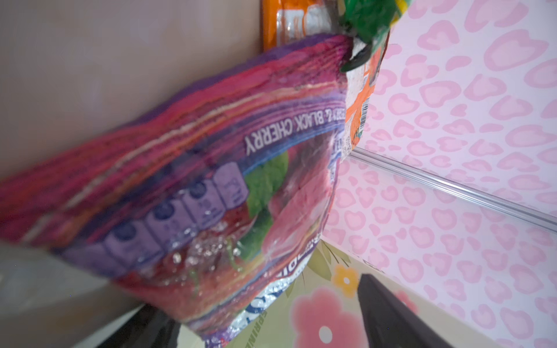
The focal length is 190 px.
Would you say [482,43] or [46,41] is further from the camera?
[482,43]

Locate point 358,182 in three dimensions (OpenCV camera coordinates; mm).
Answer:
(328, 30, 734)

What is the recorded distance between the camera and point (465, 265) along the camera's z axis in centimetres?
59.2

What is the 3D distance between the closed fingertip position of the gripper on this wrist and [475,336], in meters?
0.22

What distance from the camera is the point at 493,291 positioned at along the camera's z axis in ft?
1.84

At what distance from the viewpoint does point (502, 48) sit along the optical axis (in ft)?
1.14

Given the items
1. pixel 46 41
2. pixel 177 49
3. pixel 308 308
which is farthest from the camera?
pixel 308 308

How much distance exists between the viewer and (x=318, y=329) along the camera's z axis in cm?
18.2

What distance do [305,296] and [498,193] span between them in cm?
79.2

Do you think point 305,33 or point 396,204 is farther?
point 396,204

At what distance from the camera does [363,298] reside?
9.0 centimetres

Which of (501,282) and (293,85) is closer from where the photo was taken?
(293,85)

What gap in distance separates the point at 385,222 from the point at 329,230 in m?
0.19

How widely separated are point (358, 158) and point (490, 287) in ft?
1.66

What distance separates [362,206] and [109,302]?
74.7cm

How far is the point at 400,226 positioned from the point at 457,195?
0.21 metres

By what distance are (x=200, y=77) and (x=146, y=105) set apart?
0.065 ft

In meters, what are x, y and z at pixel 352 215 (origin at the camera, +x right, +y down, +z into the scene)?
(0.292, 0.139, 0.694)

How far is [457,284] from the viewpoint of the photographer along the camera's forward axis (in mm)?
578

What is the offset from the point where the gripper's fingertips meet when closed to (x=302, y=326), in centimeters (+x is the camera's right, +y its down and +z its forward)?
(3.1, 8.6, 9.2)

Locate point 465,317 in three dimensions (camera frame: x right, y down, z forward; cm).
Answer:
(54.9, 37.8, 54.9)

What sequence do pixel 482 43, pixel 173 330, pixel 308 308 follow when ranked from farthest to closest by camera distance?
pixel 482 43 > pixel 308 308 > pixel 173 330

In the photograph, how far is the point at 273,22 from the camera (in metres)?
0.08

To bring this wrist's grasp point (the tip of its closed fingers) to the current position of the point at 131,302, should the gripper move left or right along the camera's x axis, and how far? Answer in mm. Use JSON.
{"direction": "left", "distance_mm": 50}

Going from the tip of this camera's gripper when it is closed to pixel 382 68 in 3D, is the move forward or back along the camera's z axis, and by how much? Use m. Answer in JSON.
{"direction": "forward", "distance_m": 0.375}

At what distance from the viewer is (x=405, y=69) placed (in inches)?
17.58

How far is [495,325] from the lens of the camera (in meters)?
0.53
